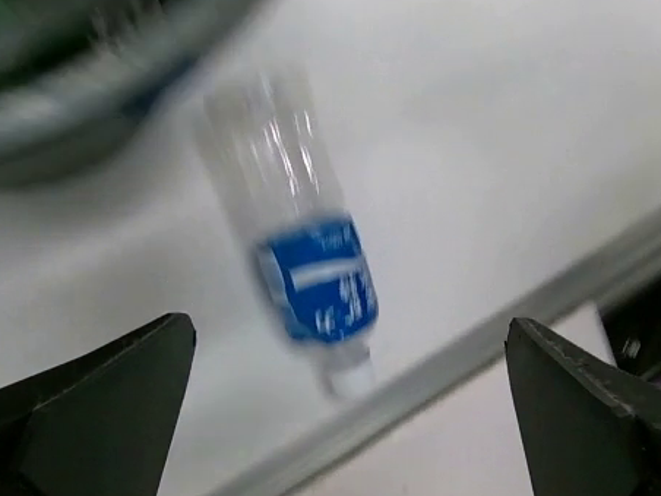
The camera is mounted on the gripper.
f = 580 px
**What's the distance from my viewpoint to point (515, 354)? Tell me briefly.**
Close to 138mm.

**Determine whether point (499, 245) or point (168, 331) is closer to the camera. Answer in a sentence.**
The closer one is point (168, 331).

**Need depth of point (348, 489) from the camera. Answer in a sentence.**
The depth is 397mm.

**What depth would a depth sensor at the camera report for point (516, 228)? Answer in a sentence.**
It's about 440mm away.

